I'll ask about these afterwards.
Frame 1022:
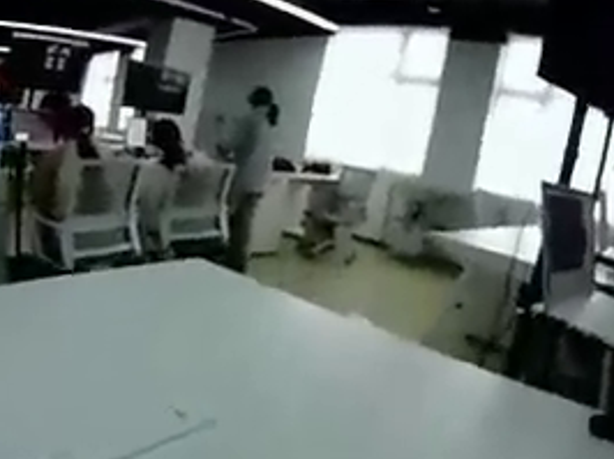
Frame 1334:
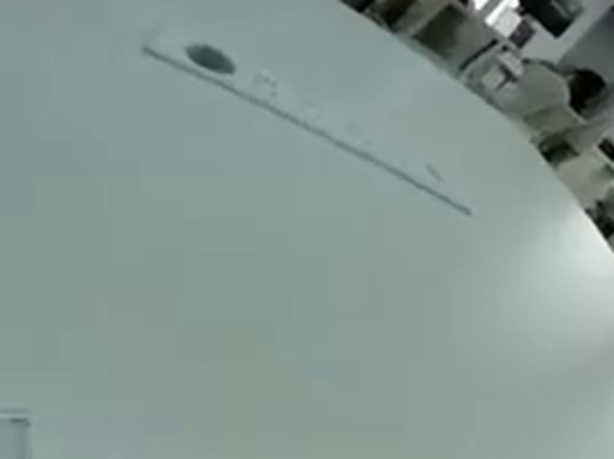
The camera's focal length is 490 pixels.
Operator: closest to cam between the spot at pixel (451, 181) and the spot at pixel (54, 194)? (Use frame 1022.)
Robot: spot at pixel (54, 194)
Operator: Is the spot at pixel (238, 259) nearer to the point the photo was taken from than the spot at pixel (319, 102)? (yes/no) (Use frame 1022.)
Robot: yes
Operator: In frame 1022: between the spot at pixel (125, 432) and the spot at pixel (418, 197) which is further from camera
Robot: spot at pixel (418, 197)
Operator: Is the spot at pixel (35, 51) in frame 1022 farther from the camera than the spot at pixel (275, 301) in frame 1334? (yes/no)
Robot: yes
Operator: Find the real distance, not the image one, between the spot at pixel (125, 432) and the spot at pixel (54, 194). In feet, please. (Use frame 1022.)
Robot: 7.3
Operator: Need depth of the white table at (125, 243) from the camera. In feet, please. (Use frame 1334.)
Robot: 0.6
